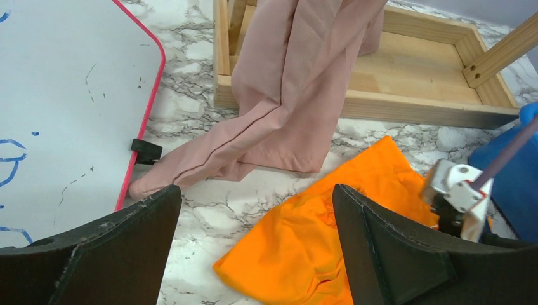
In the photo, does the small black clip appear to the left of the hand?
yes
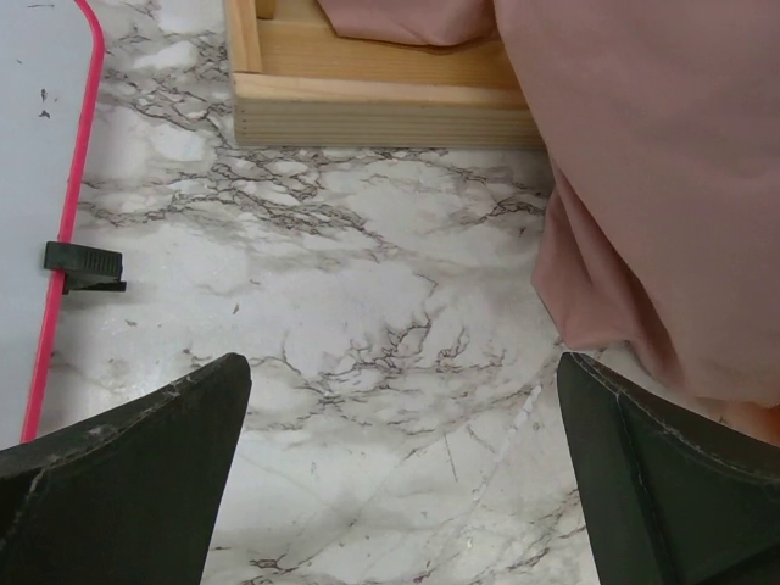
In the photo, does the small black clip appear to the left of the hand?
yes
